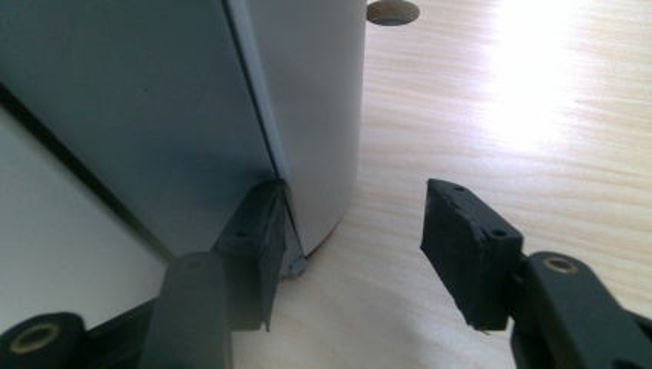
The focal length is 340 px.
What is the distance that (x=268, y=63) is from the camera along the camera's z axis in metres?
0.073

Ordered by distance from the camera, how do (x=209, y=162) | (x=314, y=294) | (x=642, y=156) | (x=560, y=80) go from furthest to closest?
(x=560, y=80), (x=642, y=156), (x=314, y=294), (x=209, y=162)

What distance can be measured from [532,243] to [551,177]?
4.4 cm

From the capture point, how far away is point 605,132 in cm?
19.0

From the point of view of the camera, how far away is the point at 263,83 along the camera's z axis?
76 mm

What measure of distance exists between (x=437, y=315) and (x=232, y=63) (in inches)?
4.83

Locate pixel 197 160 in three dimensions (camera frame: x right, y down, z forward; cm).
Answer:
(-3.1, -0.6, 8.0)

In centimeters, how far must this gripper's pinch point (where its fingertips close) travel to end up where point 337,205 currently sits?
4.1

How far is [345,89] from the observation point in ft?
0.323

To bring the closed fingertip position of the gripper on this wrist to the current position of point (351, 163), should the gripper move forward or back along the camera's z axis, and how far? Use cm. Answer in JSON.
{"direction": "forward", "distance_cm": 3.8}

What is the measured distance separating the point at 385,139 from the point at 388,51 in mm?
94

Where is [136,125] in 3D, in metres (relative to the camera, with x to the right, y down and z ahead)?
(-0.038, -0.012, 0.067)

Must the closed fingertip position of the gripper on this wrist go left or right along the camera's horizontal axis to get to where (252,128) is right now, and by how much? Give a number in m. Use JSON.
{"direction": "left", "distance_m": 0.027}

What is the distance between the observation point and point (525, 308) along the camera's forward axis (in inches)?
2.67

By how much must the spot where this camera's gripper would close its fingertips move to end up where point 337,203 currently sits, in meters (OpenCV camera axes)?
(-0.003, 0.002, 0.039)

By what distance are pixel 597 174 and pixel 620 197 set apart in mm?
15

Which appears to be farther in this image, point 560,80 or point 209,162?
point 560,80

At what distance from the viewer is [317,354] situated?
0.131 meters

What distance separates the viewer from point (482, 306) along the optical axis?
7.6cm

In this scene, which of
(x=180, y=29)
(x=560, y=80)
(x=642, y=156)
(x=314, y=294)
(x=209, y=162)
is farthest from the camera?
(x=560, y=80)

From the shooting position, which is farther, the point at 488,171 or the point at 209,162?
the point at 488,171

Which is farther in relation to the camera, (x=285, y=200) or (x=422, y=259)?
(x=422, y=259)

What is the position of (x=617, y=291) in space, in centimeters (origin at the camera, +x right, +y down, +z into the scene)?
(12.1, 4.4, 13.7)

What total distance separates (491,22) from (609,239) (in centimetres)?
19.8

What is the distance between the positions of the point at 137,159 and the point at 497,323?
0.089 meters

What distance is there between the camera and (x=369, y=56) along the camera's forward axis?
0.828 ft

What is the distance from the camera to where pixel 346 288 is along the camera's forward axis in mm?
146
